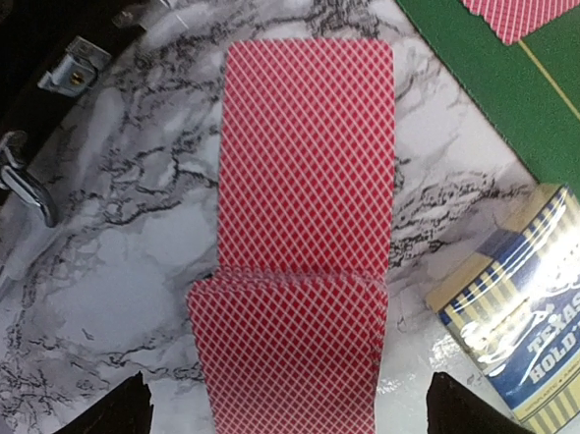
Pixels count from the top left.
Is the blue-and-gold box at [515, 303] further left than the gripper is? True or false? false
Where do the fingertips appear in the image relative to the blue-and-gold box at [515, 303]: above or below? below
